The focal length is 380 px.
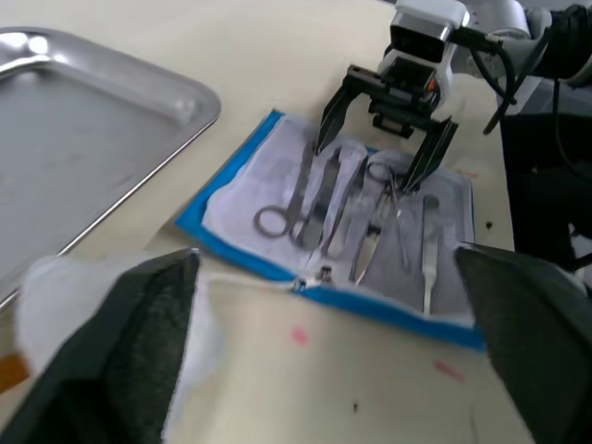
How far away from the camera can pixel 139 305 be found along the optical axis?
67mm

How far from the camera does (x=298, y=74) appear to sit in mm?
412

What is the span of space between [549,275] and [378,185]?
22.4 centimetres

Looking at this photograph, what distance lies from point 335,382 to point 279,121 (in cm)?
22.4

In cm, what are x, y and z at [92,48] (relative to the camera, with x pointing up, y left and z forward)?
(15.7, 18.3, 33.4)

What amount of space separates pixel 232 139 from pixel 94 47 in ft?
0.53

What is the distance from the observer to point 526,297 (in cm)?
7.2

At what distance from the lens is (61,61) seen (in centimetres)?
34.1

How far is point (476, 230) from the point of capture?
280mm

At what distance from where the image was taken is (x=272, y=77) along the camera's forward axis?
397 millimetres

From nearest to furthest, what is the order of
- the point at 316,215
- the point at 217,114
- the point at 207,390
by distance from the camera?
the point at 207,390
the point at 316,215
the point at 217,114

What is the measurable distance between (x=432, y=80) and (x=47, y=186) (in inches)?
11.75

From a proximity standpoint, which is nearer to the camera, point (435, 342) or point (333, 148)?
point (435, 342)

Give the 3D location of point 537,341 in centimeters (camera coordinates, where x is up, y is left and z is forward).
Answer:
(-2.2, -4.5, 7.0)

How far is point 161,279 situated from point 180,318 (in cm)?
1.3

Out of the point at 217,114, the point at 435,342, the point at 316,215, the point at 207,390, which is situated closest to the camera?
the point at 207,390

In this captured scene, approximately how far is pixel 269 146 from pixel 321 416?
203 mm

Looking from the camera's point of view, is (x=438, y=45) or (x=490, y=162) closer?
(x=438, y=45)

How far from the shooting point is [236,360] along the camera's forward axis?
0.599 ft

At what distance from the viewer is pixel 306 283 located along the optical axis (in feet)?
0.72

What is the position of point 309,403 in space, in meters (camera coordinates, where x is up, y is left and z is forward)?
(-0.085, -0.007, 0.176)

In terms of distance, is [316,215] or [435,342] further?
[316,215]

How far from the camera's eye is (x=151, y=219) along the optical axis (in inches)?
9.21
